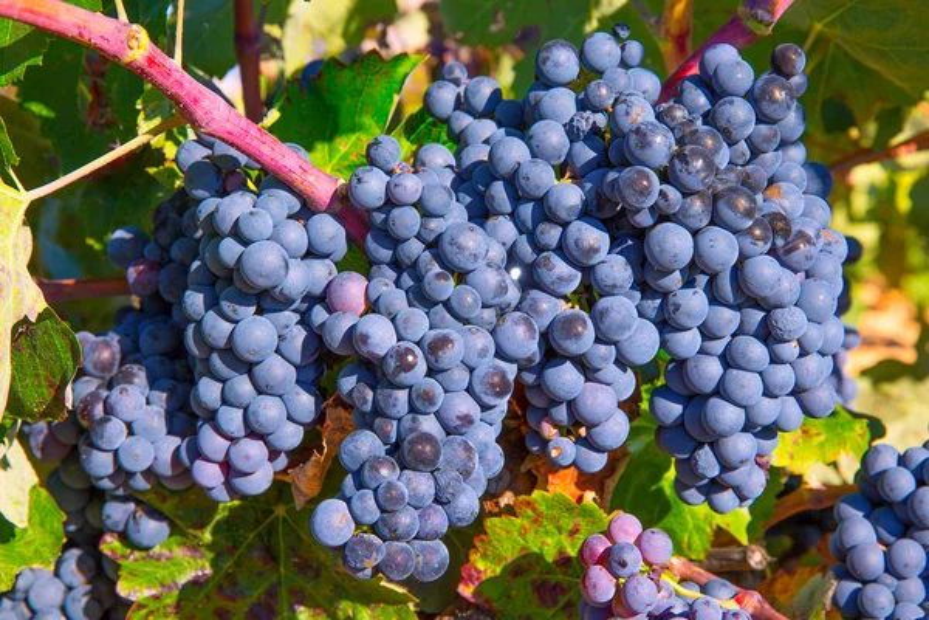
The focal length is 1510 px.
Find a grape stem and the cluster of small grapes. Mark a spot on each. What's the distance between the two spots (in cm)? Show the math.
Grape stem: pixel (106, 158), depth ≈ 51.1 cm
Cluster of small grapes: pixel (740, 278), depth ≈ 51.0 cm
Difference across the image ≈ 21.8 cm
Depth difference = 51.1 - 51.0 = 0.1 cm
Distance = √(difference across the image² + depth difference²) = √(21.8² + 0.1²) = 21.8 cm
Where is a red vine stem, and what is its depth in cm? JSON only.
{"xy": [81, 289], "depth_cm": 64.4}
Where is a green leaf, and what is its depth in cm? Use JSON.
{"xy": [344, 109], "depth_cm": 62.2}
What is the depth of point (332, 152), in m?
0.620
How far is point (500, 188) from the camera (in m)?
0.517
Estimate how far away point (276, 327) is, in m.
0.518
